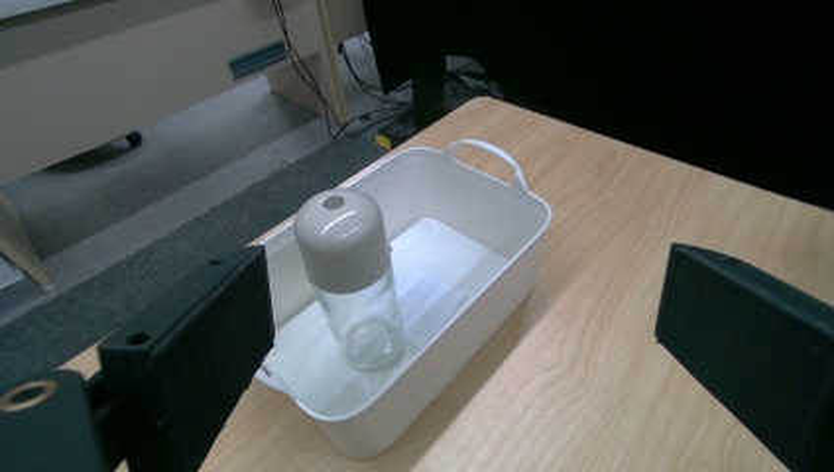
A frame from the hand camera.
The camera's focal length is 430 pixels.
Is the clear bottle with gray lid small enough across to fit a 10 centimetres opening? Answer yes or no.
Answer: yes
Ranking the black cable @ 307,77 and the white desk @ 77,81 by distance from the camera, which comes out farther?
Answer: Comparing the white desk @ 77,81 and the black cable @ 307,77, the more distant object is the black cable.
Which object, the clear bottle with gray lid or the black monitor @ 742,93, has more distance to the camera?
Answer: In this photo, of the clear bottle with gray lid and the black monitor @ 742,93, the more distant one is the black monitor.
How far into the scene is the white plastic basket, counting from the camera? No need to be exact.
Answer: The white plastic basket sits 47 centimetres from the camera.
